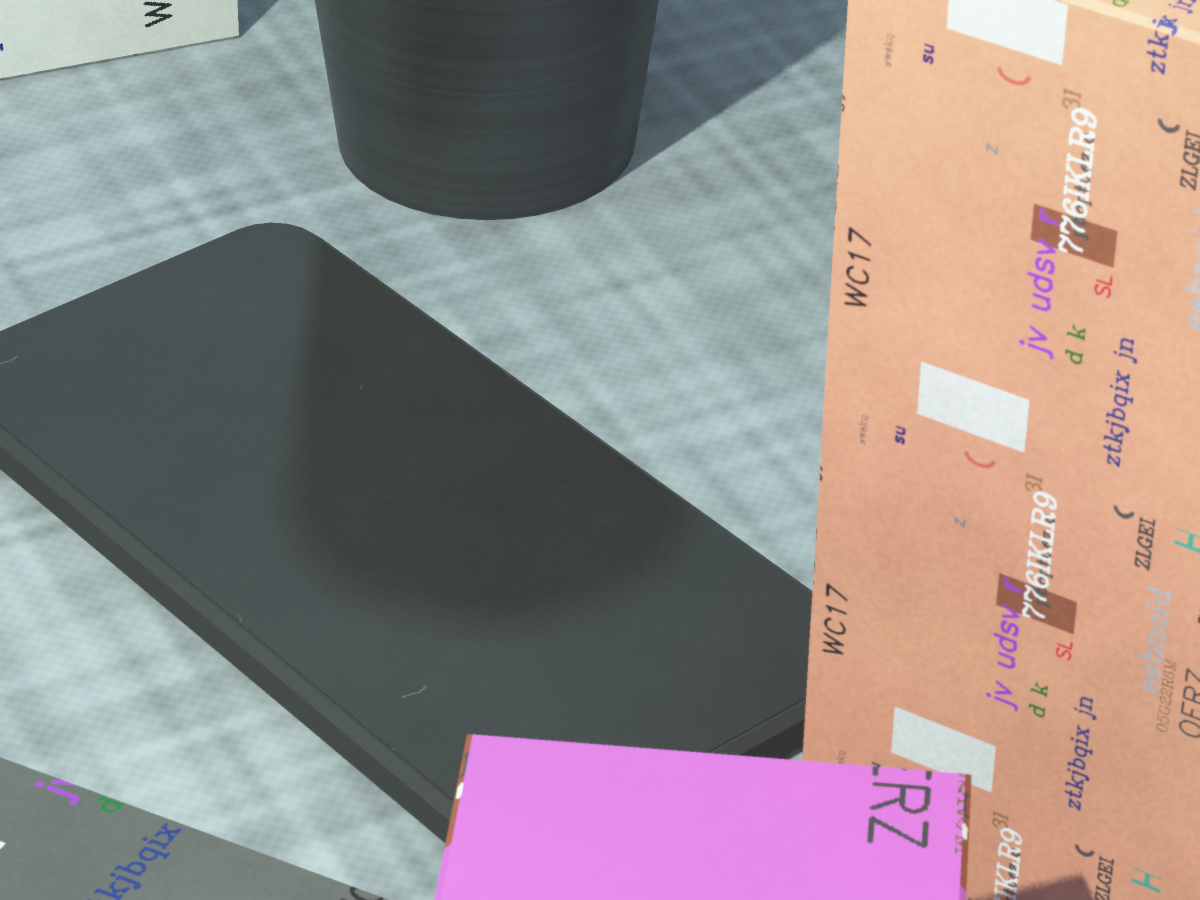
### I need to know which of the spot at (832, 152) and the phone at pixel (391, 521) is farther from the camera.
the spot at (832, 152)

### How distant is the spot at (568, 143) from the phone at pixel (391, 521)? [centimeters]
approximately 10.3 cm

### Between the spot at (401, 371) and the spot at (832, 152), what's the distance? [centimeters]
approximately 11.0 cm

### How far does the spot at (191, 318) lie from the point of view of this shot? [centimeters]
approximately 68.1 cm

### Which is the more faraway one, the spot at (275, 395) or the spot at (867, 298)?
the spot at (275, 395)

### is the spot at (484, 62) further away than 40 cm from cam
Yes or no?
yes

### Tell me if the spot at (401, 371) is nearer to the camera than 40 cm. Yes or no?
no

